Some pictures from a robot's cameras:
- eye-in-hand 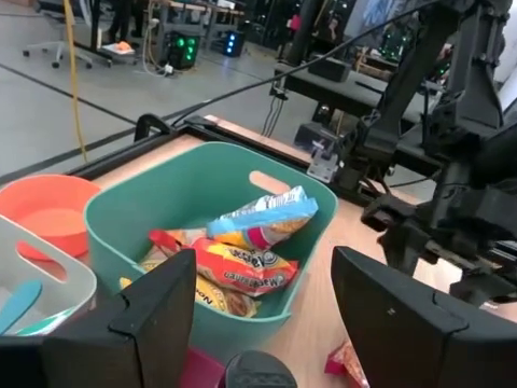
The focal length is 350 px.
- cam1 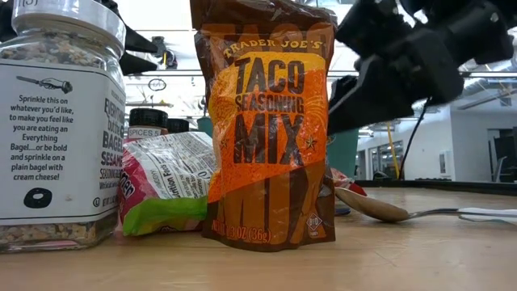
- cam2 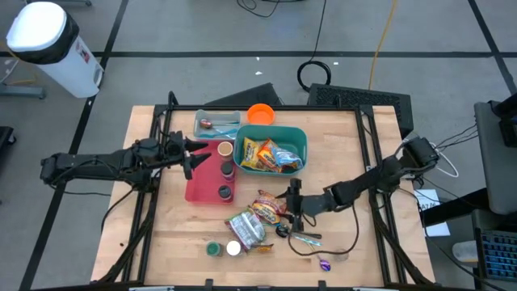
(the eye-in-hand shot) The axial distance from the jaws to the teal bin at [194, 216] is 13.9 inches.
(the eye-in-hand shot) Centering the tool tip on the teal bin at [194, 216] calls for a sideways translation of 2.3 inches left.
